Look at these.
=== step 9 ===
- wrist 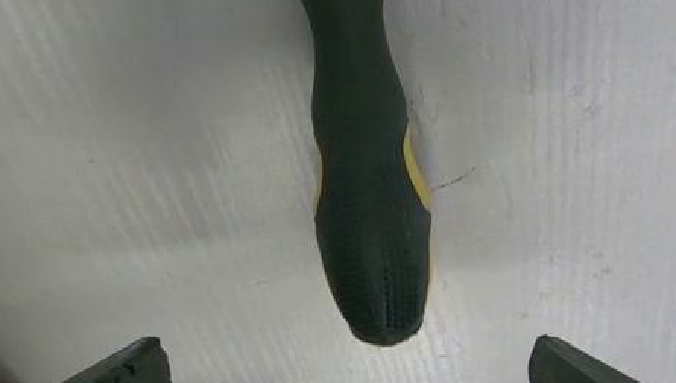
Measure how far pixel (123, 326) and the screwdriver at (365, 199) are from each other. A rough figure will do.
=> 10 centimeters.
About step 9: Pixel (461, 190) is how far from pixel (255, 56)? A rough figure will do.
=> 6 centimeters.
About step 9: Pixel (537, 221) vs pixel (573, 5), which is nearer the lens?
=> Pixel (573, 5).
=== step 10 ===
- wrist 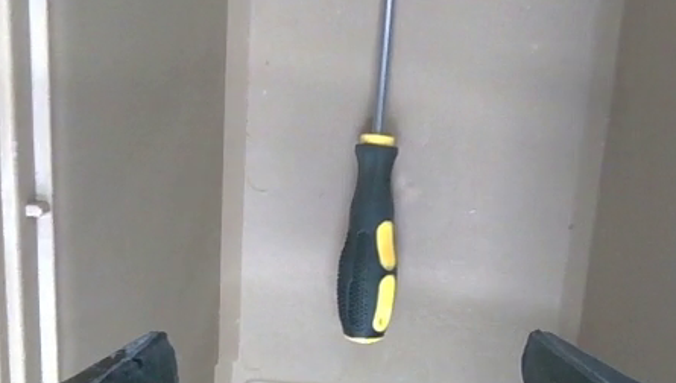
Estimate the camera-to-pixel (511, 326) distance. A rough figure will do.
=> 34 centimeters.
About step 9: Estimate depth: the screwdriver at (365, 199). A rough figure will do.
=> 15 centimeters.
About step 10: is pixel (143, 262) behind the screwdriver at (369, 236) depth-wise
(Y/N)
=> N.
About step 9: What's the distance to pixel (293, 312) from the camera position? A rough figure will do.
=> 20 centimeters.
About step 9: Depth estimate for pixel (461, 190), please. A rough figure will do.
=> 18 centimeters.
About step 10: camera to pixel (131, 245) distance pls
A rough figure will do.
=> 25 centimeters.
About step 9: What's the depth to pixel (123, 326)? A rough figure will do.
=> 21 centimeters.
